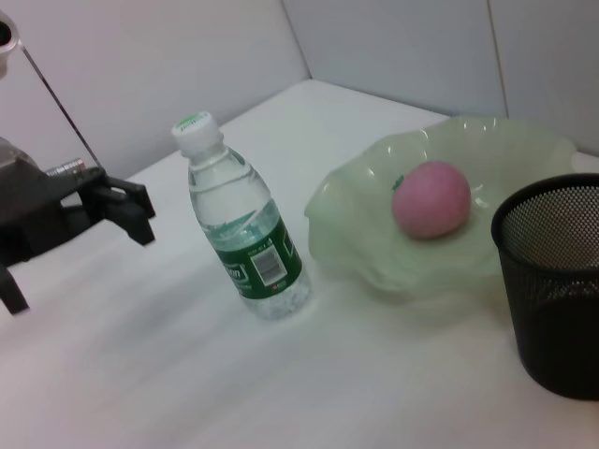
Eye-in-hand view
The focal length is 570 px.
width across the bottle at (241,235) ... 6 centimetres
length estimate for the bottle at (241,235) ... 18 centimetres
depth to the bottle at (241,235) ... 42 centimetres
